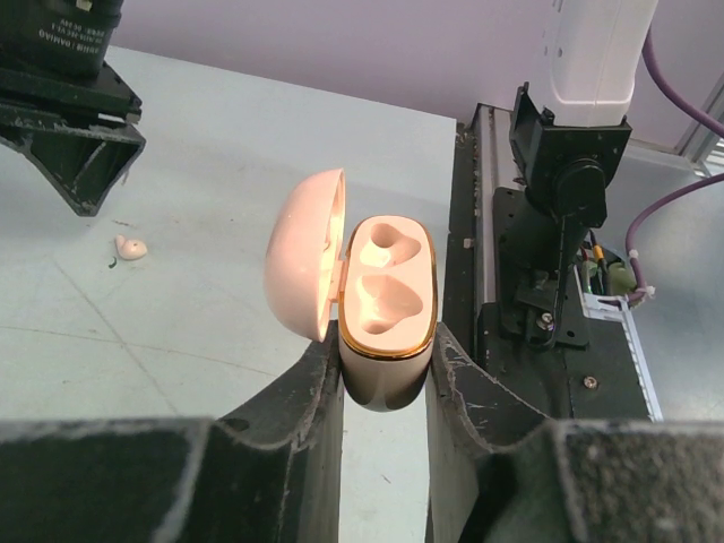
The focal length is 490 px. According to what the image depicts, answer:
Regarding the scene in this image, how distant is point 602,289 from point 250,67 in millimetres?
541

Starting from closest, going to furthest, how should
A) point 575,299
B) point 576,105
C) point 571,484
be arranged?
point 571,484, point 576,105, point 575,299

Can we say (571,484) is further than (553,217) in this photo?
No

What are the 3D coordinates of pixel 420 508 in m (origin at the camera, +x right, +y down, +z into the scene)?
(0.033, 0.133, 0.270)

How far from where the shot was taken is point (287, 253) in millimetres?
105

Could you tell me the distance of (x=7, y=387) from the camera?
0.973 feet

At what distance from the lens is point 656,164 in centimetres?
61.3

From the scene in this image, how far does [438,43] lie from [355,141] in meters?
0.195

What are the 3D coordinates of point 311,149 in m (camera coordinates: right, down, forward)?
(-0.053, -0.130, 0.527)

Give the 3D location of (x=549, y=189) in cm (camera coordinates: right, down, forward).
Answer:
(13.2, -5.8, 33.4)

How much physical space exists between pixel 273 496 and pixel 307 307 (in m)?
0.051

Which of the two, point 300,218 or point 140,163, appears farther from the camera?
point 140,163

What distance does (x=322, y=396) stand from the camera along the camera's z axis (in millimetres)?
90

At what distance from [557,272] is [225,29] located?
53.6 centimetres

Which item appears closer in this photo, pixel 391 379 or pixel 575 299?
pixel 391 379

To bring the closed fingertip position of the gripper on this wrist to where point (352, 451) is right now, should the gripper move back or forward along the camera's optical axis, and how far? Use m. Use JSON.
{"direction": "forward", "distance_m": 0.141}

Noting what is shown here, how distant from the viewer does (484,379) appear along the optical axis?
0.319 ft

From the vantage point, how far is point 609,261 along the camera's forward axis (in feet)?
1.456

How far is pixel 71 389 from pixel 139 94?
1.266 feet

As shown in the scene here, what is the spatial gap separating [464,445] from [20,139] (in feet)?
1.021

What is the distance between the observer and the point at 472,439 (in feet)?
0.203

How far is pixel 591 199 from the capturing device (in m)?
0.324

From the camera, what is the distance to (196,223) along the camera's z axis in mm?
420

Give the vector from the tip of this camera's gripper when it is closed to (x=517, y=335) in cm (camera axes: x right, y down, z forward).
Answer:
(10.9, 3.0, 21.0)

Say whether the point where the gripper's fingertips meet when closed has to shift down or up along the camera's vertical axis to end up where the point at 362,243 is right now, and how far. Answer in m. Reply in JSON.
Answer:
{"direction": "up", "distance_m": 0.025}

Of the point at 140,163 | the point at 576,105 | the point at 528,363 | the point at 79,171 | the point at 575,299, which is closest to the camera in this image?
the point at 576,105

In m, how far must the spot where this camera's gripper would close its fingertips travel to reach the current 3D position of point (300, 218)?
0.054
